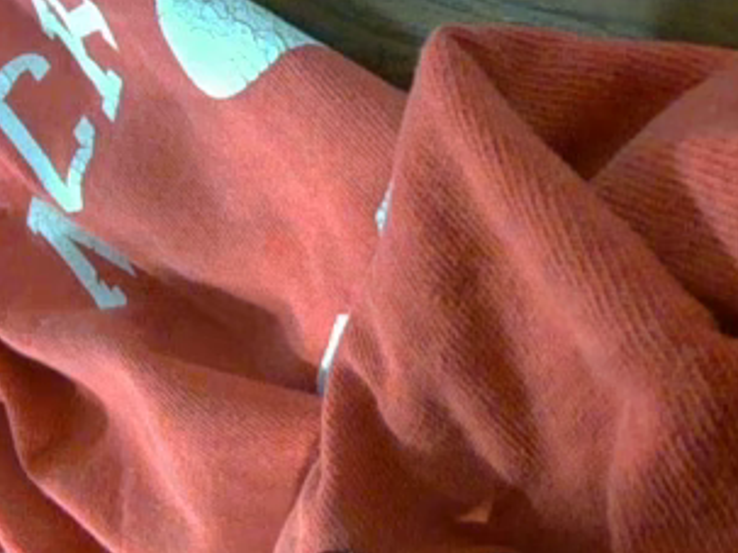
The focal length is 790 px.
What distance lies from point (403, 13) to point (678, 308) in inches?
2.37

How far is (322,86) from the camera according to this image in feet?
0.370

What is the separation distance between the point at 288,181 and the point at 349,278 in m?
0.019

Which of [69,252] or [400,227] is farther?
[69,252]

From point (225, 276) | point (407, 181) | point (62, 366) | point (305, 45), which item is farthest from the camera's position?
point (62, 366)

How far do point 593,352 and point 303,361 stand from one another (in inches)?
2.52

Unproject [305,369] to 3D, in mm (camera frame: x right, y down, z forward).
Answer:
(-10, 15, 131)

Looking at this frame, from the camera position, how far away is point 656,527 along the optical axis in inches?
2.86

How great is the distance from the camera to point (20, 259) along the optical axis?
0.180 meters

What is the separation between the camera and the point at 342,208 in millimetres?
113

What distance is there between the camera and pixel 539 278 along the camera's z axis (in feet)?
0.260

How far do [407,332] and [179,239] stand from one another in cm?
6.6

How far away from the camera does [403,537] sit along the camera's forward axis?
0.100 metres

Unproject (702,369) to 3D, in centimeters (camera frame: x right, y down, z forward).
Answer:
(3.0, 0.8, 6.8)

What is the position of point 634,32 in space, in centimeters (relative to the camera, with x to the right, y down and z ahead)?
(2.9, -2.7, 8.6)

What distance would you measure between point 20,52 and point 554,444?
149 millimetres

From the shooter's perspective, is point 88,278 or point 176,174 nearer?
point 176,174

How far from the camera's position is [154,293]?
0.157 meters

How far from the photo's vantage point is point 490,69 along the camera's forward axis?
0.083 meters

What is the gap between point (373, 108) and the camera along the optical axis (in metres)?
0.107

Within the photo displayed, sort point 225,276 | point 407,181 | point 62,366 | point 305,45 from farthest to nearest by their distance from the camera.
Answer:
point 62,366 → point 225,276 → point 305,45 → point 407,181

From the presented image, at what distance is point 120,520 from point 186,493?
3.0 cm

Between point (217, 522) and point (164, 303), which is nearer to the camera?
point (217, 522)
